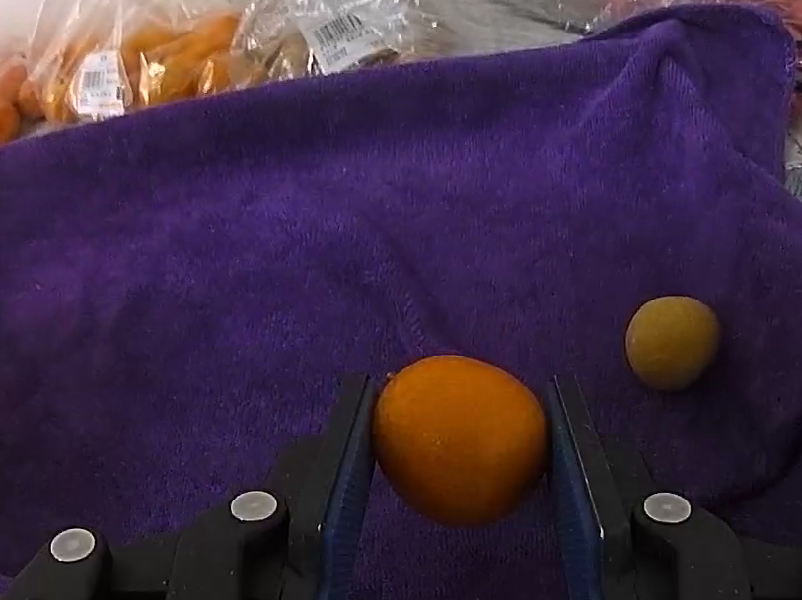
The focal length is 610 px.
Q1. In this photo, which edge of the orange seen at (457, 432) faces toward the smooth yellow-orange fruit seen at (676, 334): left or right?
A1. Right.

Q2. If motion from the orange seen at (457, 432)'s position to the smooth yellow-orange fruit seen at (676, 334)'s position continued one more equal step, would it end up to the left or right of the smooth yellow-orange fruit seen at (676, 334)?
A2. Right.

